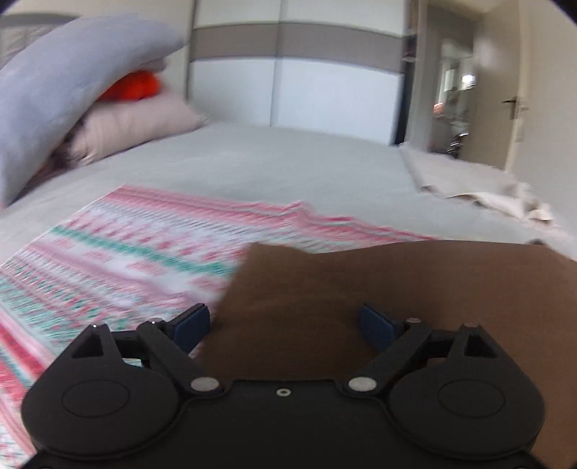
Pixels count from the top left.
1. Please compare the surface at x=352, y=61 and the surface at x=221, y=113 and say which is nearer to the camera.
the surface at x=352, y=61
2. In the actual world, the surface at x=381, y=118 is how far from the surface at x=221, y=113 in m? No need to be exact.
1.1 m
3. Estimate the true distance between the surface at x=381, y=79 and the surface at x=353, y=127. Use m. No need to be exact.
0.4 m
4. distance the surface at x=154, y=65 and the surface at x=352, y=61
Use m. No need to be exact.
1.3 m
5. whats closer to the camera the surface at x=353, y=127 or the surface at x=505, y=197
the surface at x=505, y=197
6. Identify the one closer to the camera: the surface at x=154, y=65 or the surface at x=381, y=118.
the surface at x=154, y=65
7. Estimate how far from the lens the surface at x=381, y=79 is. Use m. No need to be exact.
1.5 m
